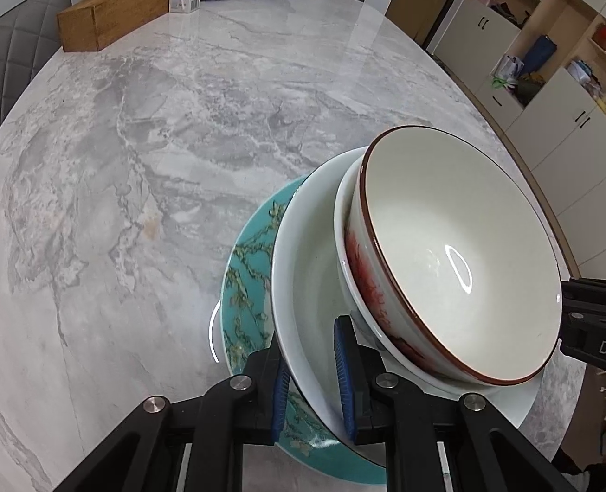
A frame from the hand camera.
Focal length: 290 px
Q: Say the depth of the teal floral plate at column 248, row 271.
A: 152 millimeters.
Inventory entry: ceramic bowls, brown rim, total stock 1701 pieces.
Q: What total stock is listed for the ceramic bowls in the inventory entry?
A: The listed total stock is 1701 pieces.
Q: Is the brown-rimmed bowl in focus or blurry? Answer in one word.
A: Focus
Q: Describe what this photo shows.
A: A stack of dishes sits on a grey marble-patterned table, with a brown-rimmed bowl at the top and a teal patterned plate at the bottom. Black gripper fingers reach in from the lower edge. White cabinets and shelves are visible in the background.
Q: What distance is the white deep plate at column 308, row 271 from the camera at?
A: 110 millimeters.
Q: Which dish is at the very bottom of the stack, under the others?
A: The teal patterned plate
